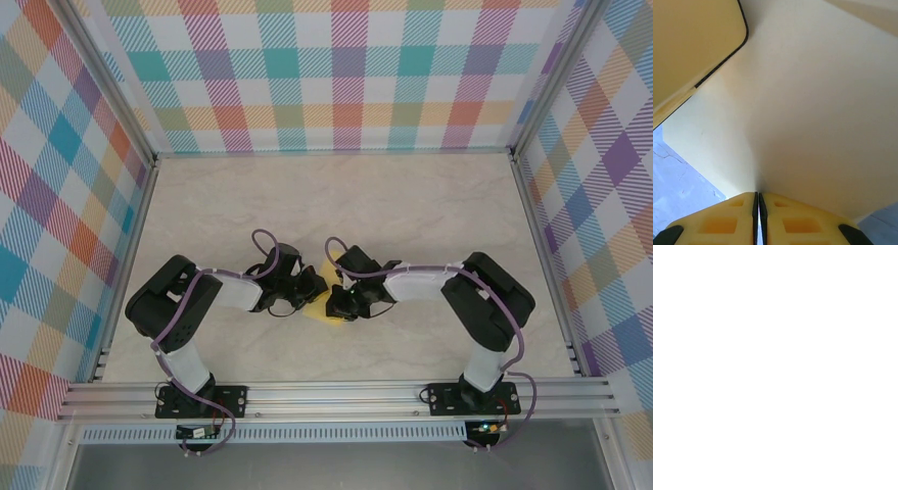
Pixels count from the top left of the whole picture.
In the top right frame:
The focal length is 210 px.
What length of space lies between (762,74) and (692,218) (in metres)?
0.050

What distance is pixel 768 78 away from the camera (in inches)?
2.51

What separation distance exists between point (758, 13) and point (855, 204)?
0.063 metres

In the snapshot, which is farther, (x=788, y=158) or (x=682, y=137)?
(x=682, y=137)

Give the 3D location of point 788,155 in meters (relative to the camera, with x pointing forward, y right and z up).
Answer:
(0.073, 0.004, -0.011)

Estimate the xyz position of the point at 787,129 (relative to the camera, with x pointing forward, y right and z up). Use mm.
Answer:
(69, 4, -2)

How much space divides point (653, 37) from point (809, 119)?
4.4 cm

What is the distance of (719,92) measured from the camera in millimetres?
77

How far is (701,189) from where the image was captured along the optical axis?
0.119 meters

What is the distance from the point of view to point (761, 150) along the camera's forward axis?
79 millimetres

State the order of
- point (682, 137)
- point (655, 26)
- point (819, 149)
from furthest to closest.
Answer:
point (682, 137) → point (819, 149) → point (655, 26)

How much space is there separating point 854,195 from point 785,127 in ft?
0.096

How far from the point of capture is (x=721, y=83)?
0.075m

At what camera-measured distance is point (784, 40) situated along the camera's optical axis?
0.056 meters

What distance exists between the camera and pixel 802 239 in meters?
0.057

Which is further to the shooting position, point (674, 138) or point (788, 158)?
point (674, 138)

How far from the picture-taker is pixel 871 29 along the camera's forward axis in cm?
4.6
